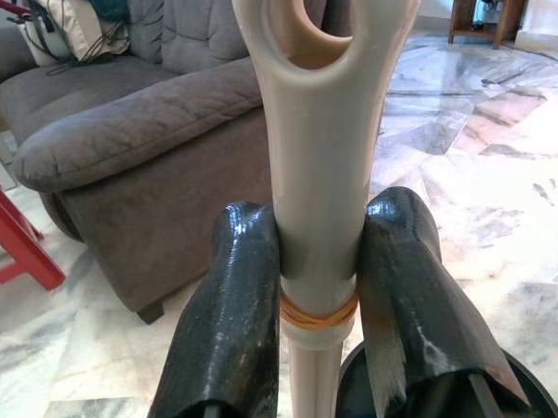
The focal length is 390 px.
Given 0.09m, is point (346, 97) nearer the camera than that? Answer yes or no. yes
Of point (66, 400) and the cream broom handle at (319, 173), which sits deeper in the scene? point (66, 400)
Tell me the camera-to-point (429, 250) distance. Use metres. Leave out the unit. 0.072
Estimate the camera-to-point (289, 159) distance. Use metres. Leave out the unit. 0.074
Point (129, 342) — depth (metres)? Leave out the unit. 0.948
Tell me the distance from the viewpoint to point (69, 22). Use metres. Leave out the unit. 1.370
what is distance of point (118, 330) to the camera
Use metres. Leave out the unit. 0.975
